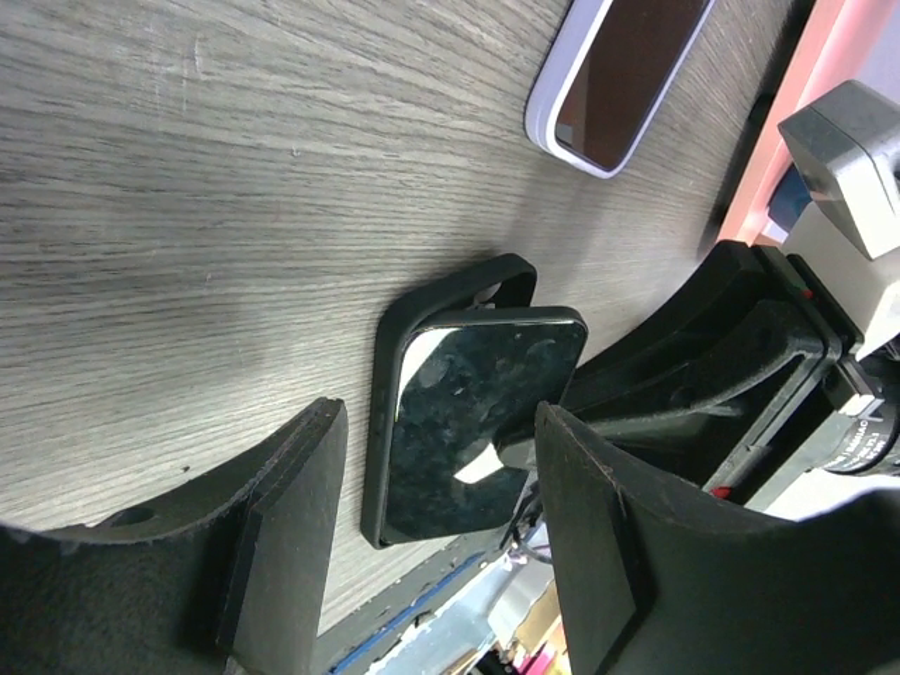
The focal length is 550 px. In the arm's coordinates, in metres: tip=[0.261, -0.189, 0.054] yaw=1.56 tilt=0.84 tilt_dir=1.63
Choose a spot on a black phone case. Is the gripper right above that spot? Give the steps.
Black phone case: pixel (454, 291)
Spot straight below the gripper: (334, 330)
Gap right in the image ≈ 0.042 m
Gap up in the image ≈ -0.006 m, ignoring height (the point only appears above the landing spot because of the viewpoint)
Image right, in the arm's axes = (cos(yaw), sin(yaw)) = (cos(1.56), sin(1.56)) = (0.011, 1.000)
Image up, in the arm's axes = (-sin(yaw), cos(yaw)) = (-1.000, 0.011)
Move = gap right · image right + gap up · image up = 0.042 · (0.011, 1.000) + (-0.006) · (-1.000, 0.011) = (0.006, 0.042) m
New position = tip + move = (0.261, -0.189) + (0.006, 0.042) = (0.267, -0.147) m
Length of the move = √(0.006² + 0.042²) = 0.042 m
Lined up (within 0.02 m)? 0.042 ≥ 0.02, so no
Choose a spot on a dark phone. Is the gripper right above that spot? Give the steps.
Dark phone: pixel (641, 41)
Spot straight below the gripper: (334, 330)
Gap right in the image ≈ 0.136 m
Gap up in the image ≈ 0.052 m
Image right, in the arm's axes = (cos(yaw), sin(yaw)) = (cos(1.56), sin(1.56)) = (0.011, 1.000)
Image up, in the arm's axes = (-sin(yaw), cos(yaw)) = (-1.000, 0.011)
Move = gap right · image right + gap up · image up = 0.136 · (0.011, 1.000) + 0.052 · (-1.000, 0.011) = (-0.051, 0.137) m
New position = tip + move = (0.261, -0.189) + (-0.051, 0.137) = (0.210, -0.052) m
Length of the move = √((-0.051)² + 0.137²) = 0.146 m
Lined up (within 0.02 m)? 0.146 ≥ 0.02, so no
